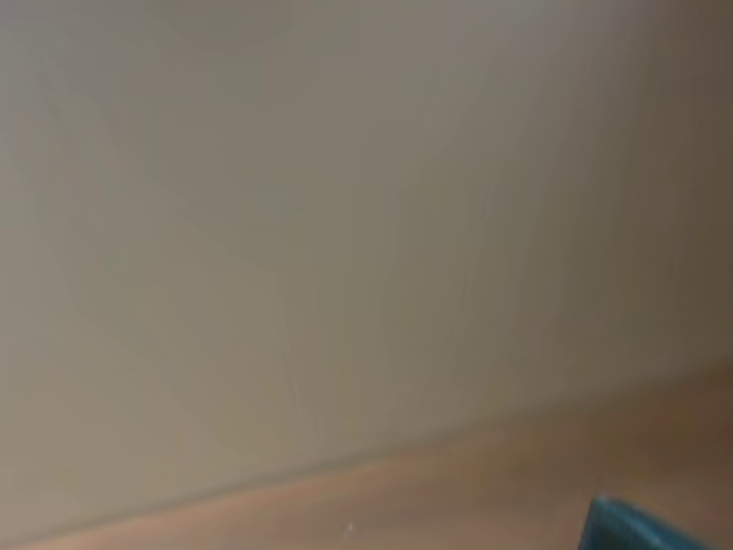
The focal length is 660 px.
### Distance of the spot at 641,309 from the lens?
703 millimeters

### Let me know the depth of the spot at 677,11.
614 millimeters

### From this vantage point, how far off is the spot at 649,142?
649 millimeters

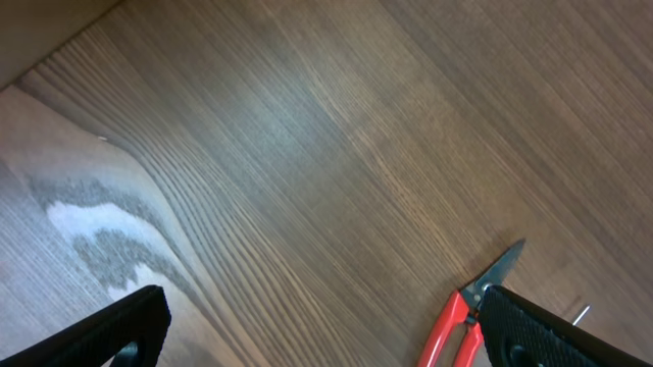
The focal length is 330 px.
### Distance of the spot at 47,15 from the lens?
293 millimeters

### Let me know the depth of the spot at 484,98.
326 millimeters

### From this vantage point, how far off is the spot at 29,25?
290 millimeters

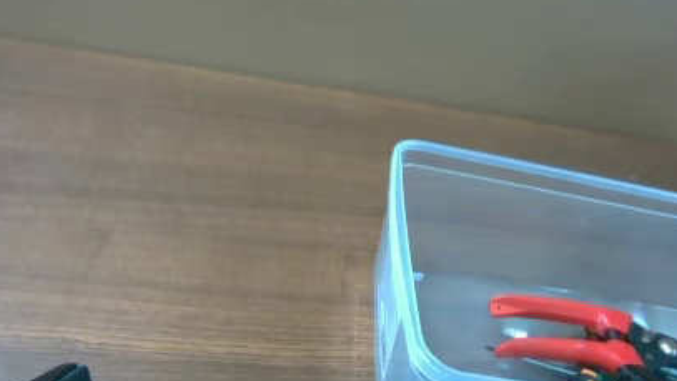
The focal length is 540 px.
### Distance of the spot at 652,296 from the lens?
417 millimeters

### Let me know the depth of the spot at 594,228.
381 millimeters

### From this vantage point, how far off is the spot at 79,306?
318 millimeters

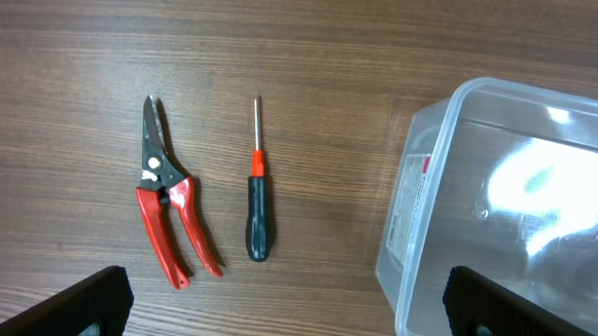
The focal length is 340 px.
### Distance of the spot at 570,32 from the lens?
305 millimeters

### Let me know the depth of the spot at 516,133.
310 millimeters

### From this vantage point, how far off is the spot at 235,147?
303 millimeters

